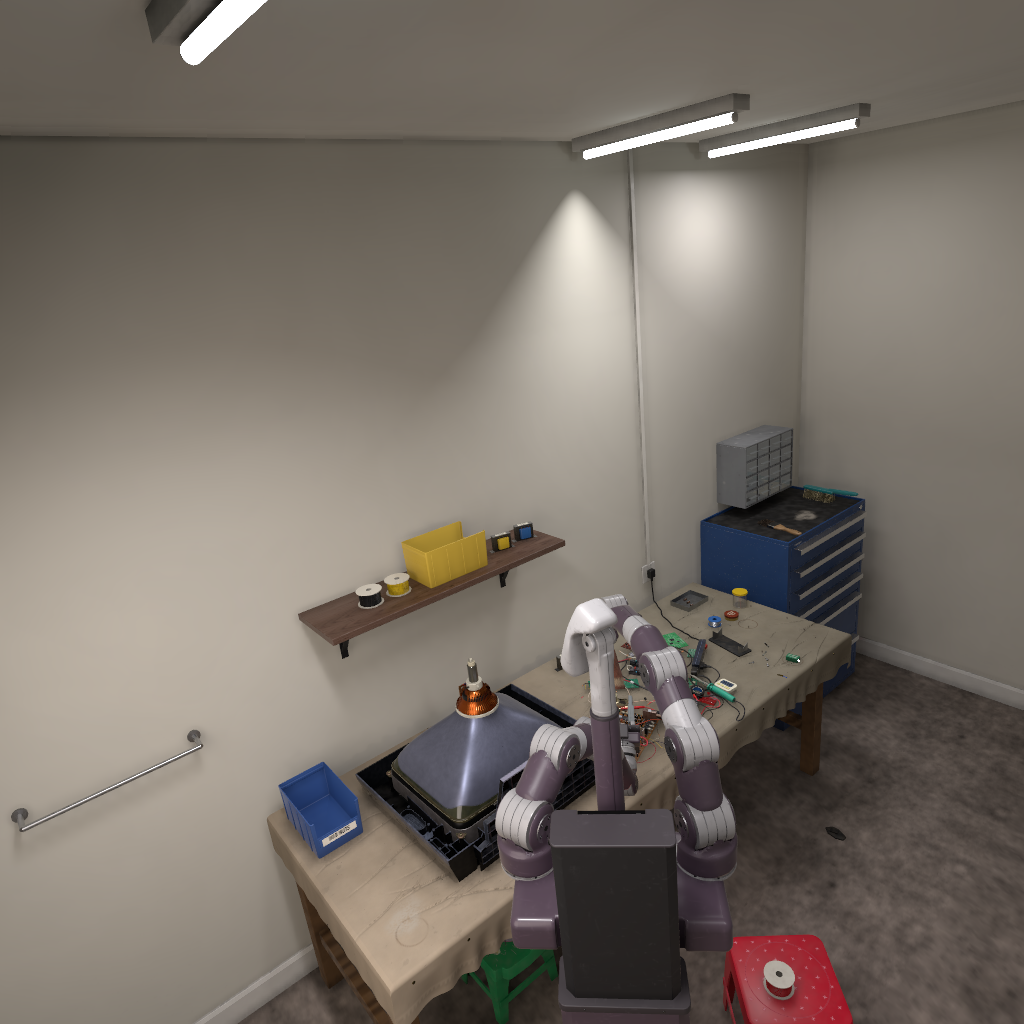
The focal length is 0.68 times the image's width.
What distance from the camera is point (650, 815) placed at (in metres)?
1.279

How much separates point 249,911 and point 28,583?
4.209 ft

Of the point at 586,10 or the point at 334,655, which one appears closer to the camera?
the point at 586,10

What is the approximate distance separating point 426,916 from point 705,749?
35.27 inches

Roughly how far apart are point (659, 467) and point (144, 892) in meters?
2.402

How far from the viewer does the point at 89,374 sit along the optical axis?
171.0cm

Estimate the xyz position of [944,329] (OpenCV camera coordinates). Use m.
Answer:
(1.911, -0.806, 3.146)

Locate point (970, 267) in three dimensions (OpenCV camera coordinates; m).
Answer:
(1.933, -1.031, 3.002)

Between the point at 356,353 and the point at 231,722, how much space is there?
1159 millimetres

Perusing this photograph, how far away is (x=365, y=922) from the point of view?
71.15 inches

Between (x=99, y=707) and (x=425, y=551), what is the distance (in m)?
1.016

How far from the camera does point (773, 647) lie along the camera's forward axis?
2798 millimetres

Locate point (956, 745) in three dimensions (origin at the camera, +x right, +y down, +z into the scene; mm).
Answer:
(1979, 1039, 3170)

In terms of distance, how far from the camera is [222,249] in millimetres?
1842

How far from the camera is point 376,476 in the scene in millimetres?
2257

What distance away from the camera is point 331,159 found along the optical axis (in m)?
1.972

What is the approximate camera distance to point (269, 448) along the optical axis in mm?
2023

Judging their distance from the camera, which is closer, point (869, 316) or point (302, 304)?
point (302, 304)

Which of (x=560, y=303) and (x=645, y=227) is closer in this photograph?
(x=560, y=303)

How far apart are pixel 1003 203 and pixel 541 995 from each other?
3.410 metres

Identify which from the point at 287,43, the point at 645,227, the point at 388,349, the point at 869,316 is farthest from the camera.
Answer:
the point at 869,316

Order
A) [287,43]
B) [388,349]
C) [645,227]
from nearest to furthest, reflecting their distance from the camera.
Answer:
[287,43] < [388,349] < [645,227]

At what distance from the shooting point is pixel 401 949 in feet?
5.658
